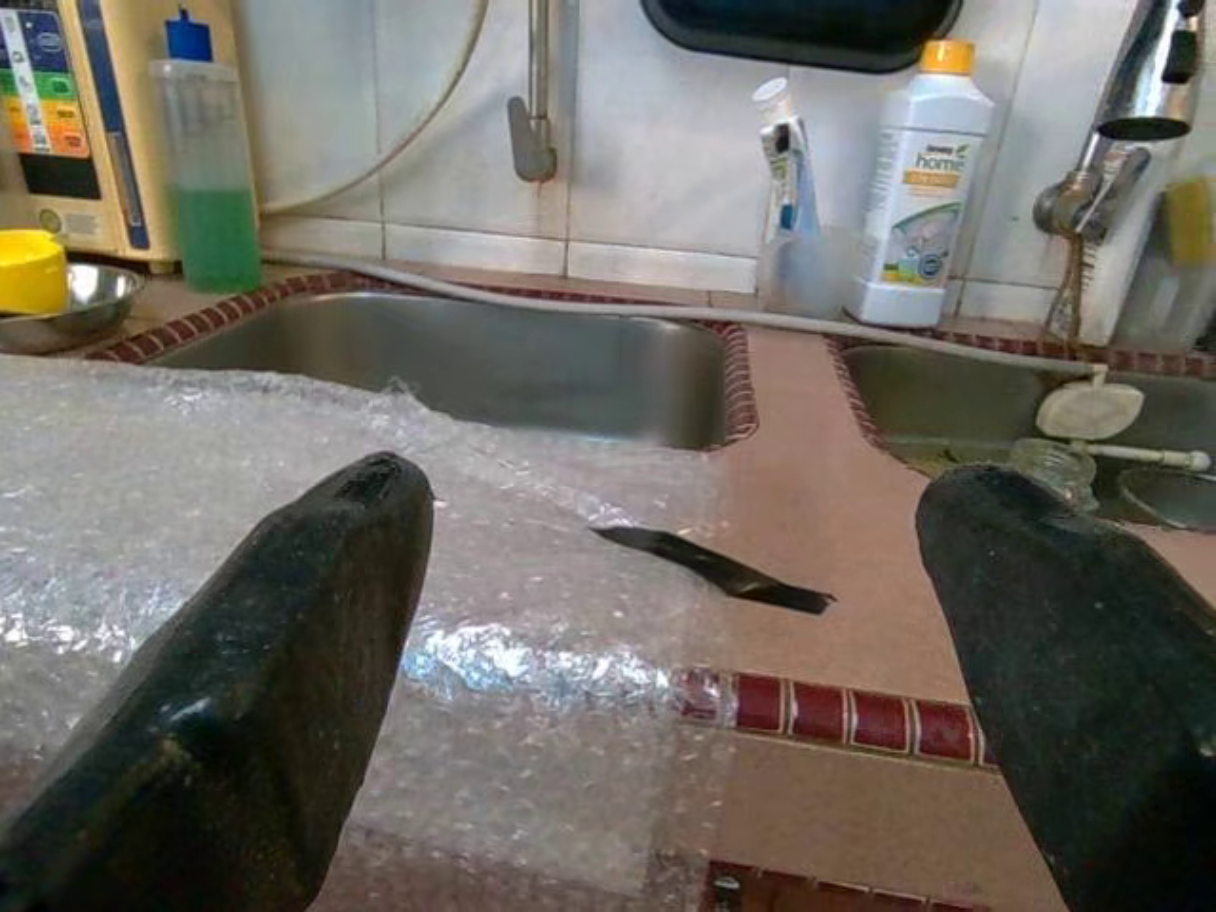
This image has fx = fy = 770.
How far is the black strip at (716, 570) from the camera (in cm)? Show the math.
Actual size: about 8.9 cm
Edges: (605, 526), (824, 613)
Apparent size = sqrt((824 - 605)^2 + (613 - 526)^2) = 236 px
Depth = focal length * actual size / apparent size = 770 * 8.9 / 236 = 29.0 cm
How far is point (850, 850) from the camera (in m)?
0.257
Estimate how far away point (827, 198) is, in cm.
70.4
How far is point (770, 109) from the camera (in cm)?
58.8
